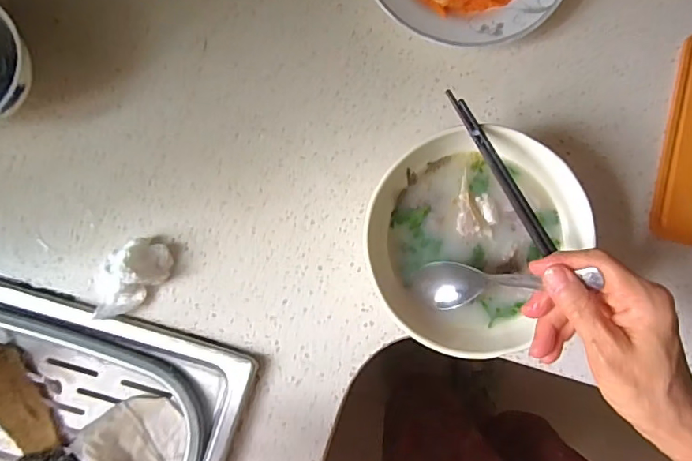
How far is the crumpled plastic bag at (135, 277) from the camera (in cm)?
42.2
